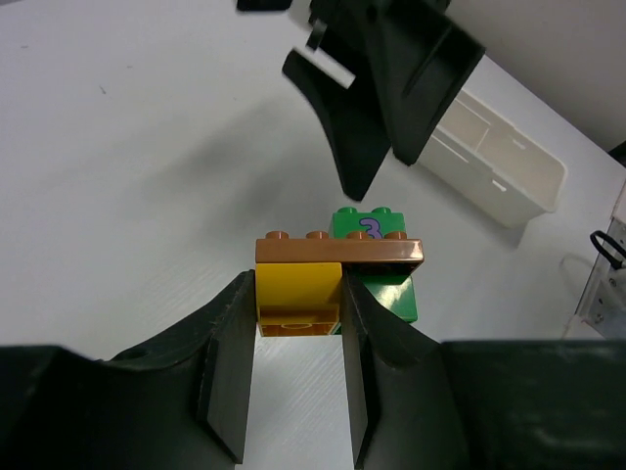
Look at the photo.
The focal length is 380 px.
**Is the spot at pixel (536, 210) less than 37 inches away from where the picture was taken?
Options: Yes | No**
Yes

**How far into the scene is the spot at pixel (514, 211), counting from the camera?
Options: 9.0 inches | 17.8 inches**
17.8 inches

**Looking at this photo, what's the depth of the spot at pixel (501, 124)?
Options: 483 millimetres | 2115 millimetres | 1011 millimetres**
483 millimetres

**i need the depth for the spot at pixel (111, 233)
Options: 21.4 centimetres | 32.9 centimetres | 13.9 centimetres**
32.9 centimetres

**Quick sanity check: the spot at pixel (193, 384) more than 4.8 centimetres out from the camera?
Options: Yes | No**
Yes

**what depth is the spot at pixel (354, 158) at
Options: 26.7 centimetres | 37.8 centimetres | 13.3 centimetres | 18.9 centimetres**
26.7 centimetres

